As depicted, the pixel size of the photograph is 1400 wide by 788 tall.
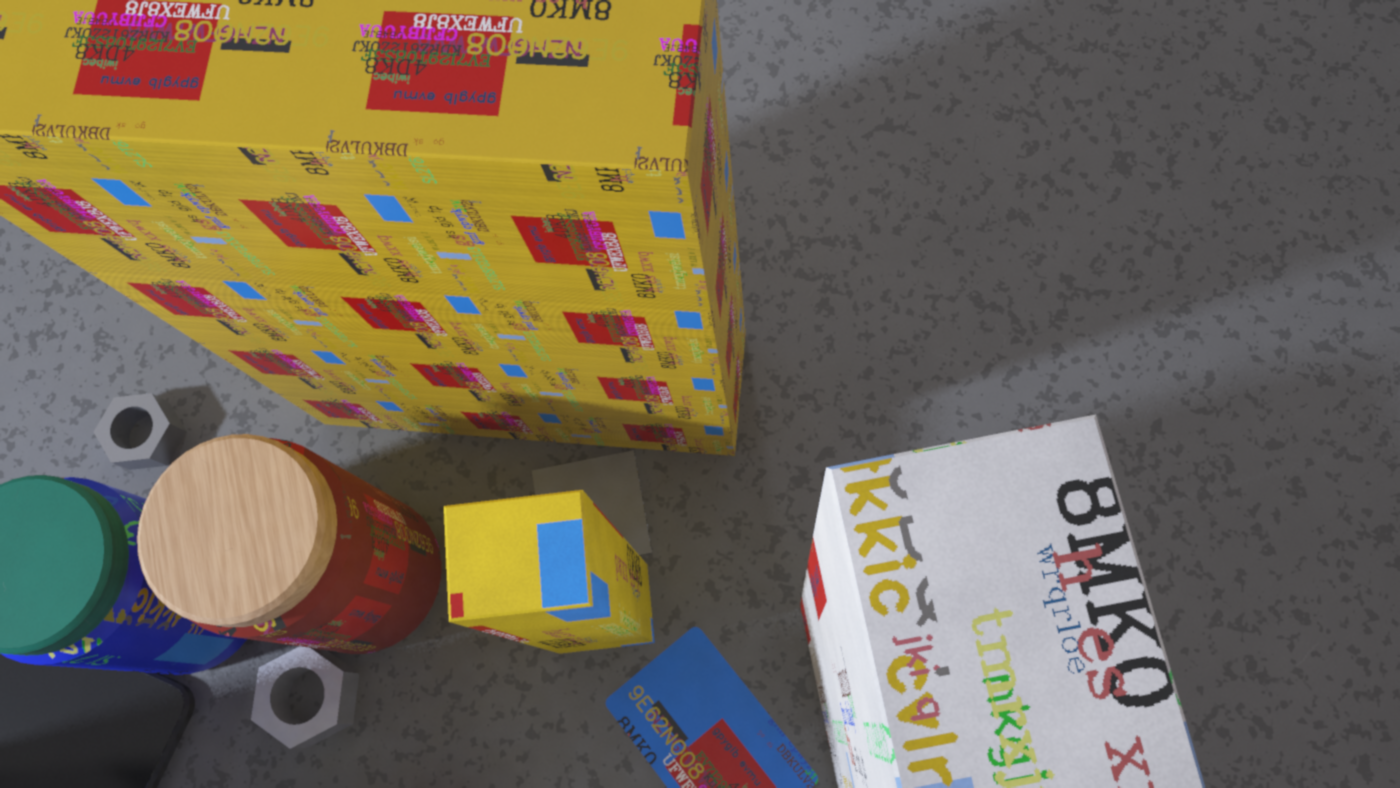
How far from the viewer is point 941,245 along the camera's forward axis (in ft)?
1.85

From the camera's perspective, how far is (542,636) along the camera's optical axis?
42.8 centimetres

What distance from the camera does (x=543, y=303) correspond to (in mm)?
355

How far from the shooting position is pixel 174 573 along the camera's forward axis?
398 millimetres

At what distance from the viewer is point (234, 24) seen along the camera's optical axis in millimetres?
276

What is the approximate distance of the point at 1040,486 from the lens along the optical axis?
0.750 ft

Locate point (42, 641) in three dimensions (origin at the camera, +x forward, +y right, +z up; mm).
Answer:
(407, -232, -87)

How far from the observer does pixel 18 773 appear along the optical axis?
1.690 ft

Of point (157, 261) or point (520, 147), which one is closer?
point (520, 147)

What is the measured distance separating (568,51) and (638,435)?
0.881ft

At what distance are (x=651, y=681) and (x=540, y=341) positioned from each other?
0.19 m

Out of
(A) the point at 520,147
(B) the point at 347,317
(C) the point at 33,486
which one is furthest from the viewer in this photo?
(C) the point at 33,486

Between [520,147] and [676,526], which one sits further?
[676,526]

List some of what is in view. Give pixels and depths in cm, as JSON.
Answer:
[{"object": "box", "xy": [546, 574], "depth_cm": 34.7}]

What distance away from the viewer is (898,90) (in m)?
0.59

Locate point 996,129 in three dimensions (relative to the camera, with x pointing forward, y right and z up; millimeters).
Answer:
(577, 149, 133)

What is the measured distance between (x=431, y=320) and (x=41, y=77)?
0.448 feet

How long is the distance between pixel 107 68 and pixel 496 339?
152 mm
